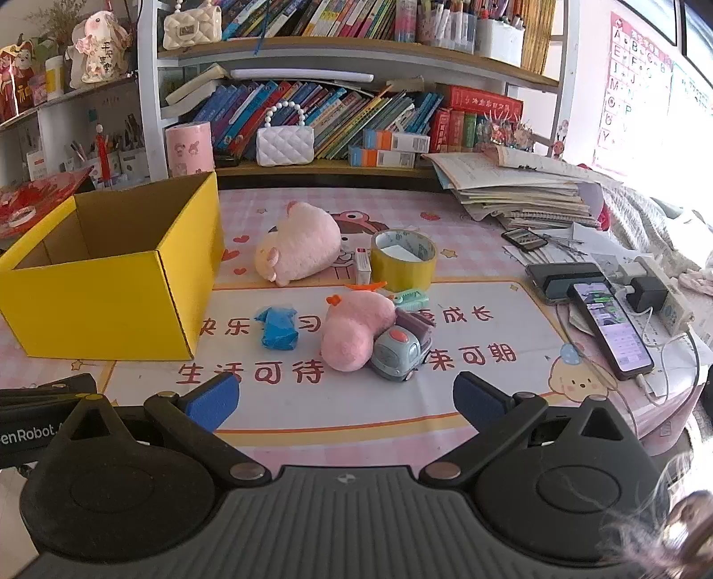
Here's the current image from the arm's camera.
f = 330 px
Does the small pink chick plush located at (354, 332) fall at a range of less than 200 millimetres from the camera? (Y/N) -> N
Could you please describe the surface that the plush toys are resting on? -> They are on a table with a pink checked cover that has a pale panel with Chinese characters.
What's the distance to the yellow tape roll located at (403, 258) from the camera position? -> Approx. 409 millimetres
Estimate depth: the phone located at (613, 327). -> Approx. 323 millimetres
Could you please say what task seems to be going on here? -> The robot seems to be about to pick up small items from the table, perhaps to put them in the yellow box.
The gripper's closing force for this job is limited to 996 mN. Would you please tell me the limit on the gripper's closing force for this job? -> The gripper's closing force is limited to 996 mN.
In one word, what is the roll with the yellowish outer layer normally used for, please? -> Sealing
